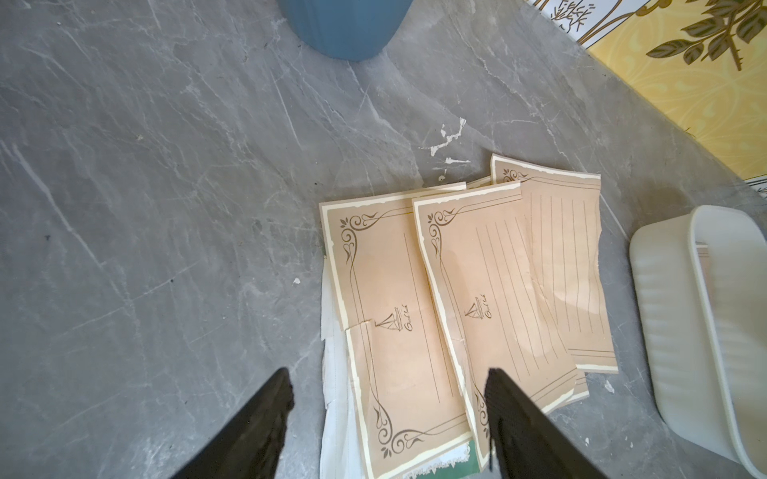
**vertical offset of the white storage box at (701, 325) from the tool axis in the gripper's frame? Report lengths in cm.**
9.5 down

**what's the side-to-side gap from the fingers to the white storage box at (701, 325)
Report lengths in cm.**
29.2 to the right

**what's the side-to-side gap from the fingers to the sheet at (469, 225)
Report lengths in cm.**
7.3 to the right

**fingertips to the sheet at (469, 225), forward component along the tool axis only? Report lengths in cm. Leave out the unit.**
14.5

